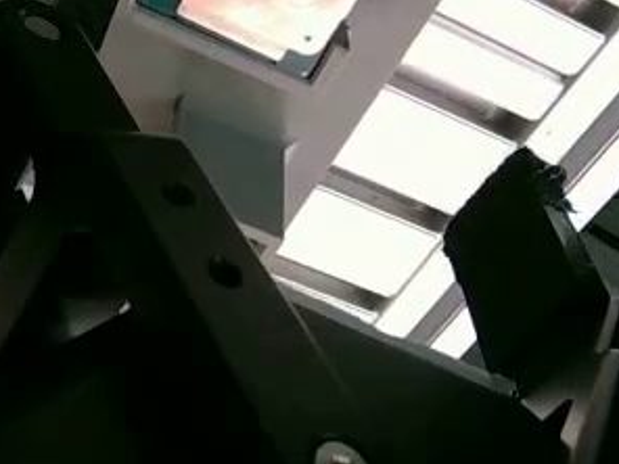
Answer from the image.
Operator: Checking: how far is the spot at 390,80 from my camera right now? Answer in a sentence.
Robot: From where the picture was taken, the spot at 390,80 is about 23.3 cm away.
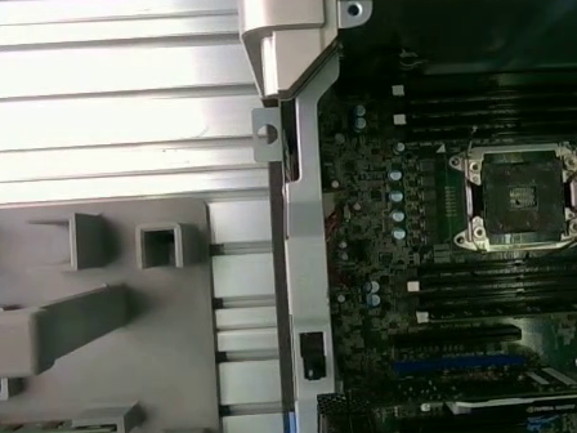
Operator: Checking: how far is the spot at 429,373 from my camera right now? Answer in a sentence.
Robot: From where the picture was taken, the spot at 429,373 is about 34.2 cm away.
